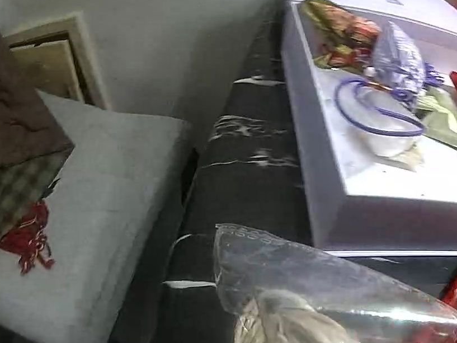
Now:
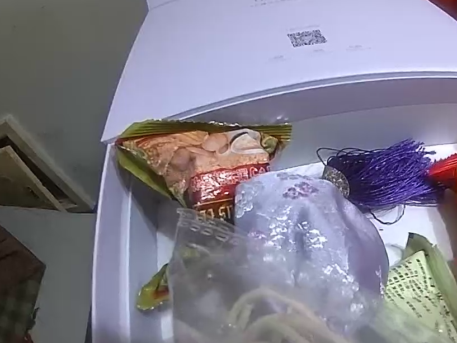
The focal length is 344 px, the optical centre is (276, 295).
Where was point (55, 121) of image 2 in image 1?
[118, 29]
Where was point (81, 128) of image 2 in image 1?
[139, 42]
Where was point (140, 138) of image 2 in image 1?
[320, 3]
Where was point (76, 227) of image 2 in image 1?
[110, 120]
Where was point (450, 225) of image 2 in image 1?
[453, 104]
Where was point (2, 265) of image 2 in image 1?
[33, 135]
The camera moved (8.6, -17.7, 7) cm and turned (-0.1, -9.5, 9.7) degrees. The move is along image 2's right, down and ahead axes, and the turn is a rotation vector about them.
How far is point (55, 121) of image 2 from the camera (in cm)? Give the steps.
Match in image 1: (118, 29)
Lens distortion: too large to triangulate
Depth ≈ 49.5 cm
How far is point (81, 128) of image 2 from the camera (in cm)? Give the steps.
Match in image 1: (139, 42)
Lens distortion: too large to triangulate
Depth ≈ 52.9 cm
